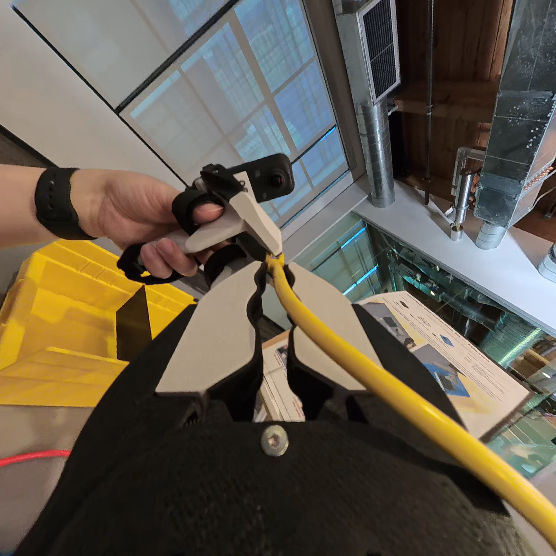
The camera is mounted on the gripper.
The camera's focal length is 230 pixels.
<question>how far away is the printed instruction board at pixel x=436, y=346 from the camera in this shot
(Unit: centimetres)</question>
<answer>44.9</answer>
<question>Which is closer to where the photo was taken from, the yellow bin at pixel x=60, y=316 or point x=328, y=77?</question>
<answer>yellow bin at pixel x=60, y=316</answer>
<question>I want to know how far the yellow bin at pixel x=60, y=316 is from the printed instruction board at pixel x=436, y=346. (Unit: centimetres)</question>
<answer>64.4</answer>
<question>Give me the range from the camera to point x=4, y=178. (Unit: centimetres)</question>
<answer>19.0</answer>
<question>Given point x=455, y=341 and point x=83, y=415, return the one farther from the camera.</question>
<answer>point x=455, y=341</answer>
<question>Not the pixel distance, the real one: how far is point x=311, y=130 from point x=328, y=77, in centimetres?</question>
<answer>54.8</answer>
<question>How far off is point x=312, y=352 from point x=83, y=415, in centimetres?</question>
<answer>36.2</answer>
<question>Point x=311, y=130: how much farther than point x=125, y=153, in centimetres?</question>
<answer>79.6</answer>
